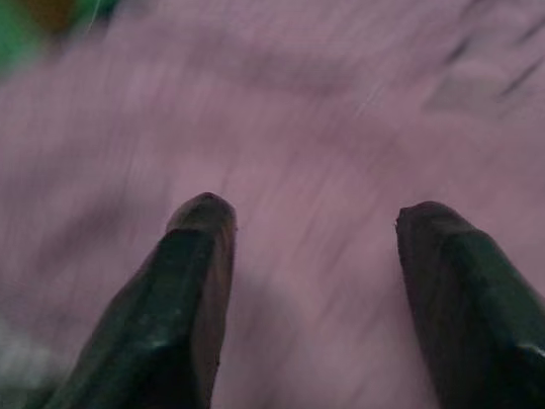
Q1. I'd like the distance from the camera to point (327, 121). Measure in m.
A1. Maybe 0.173 m.

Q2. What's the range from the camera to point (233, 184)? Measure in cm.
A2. Roughly 15.8 cm from the viewpoint.

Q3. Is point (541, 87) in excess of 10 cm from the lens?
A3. yes

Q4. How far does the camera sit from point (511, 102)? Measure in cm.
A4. The depth is 18.9 cm.

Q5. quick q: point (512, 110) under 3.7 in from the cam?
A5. no

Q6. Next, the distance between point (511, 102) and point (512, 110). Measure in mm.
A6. My estimate is 4 mm.

